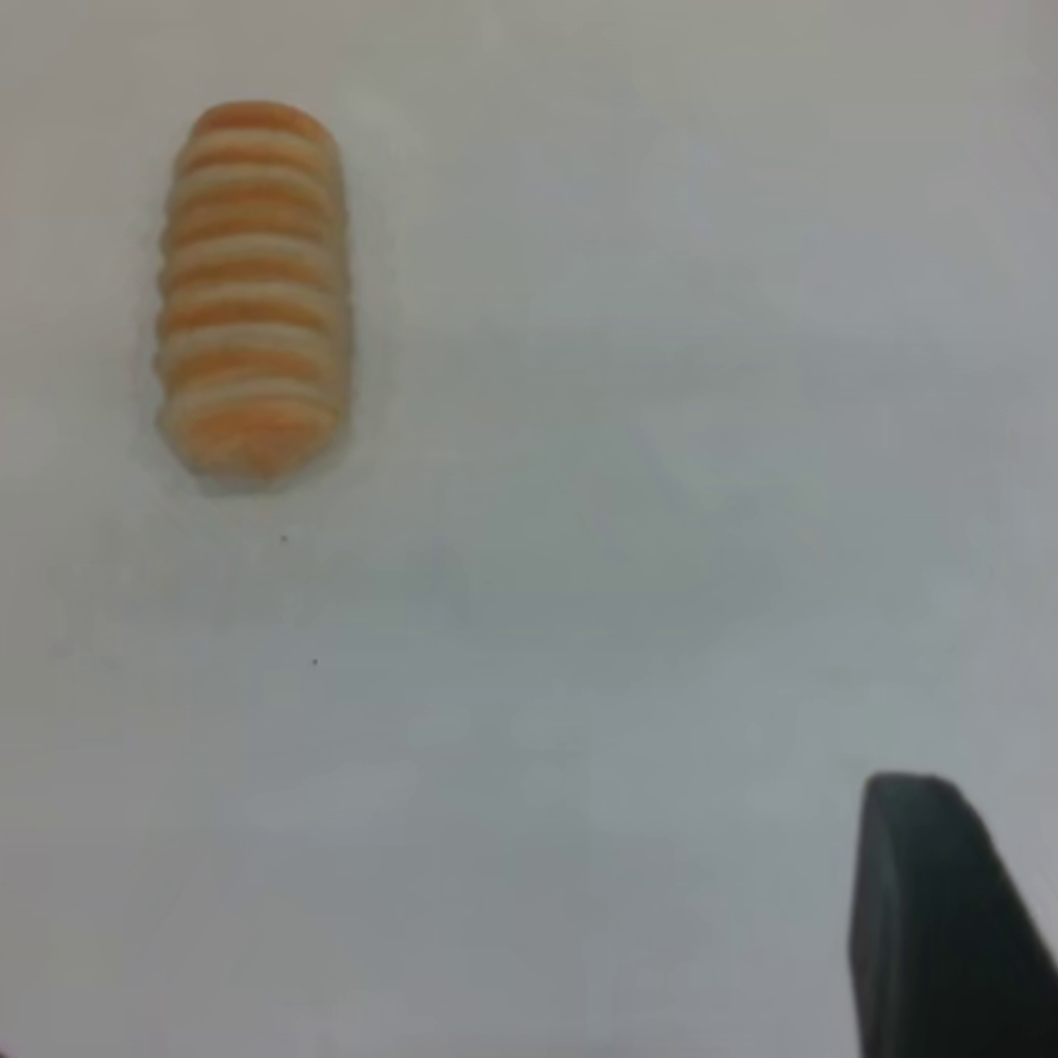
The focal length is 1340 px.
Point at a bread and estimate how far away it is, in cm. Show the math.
Position in the image: (256, 292)
Edge pixels: (254, 102), (254, 488)
Span in the image = 488 - 102 = 386 px
Physical span ≈ 14.0 cm
Distance from the camera = focal length × physical span / span in the image = 1340 × 14.0 / 386 = 48.6 cm
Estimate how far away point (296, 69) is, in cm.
53.9
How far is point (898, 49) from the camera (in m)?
0.563
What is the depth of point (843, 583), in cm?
45.7
